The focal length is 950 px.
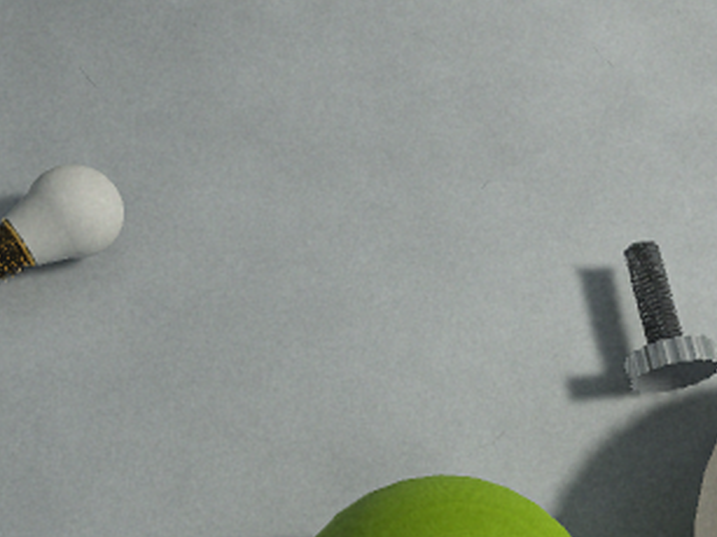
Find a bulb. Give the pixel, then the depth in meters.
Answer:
(47, 225), 0.238 meters

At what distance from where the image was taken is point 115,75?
0.285 meters

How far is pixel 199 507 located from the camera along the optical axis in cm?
22.8

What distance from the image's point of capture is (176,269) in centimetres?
25.7

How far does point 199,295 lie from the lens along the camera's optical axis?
0.254 m

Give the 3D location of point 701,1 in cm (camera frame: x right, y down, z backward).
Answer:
(11.7, -9.1, -32.2)

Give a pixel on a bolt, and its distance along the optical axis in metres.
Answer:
[664, 349], 0.233 metres

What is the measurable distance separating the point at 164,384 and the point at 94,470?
2.7 centimetres

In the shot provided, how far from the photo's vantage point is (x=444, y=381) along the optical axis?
0.814 feet

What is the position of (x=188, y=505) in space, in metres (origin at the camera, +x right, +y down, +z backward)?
(-0.041, 0.057, -0.228)

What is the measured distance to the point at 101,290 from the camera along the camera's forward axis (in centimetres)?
25.3

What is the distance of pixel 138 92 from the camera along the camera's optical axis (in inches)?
11.15

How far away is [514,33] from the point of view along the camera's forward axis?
0.307 m
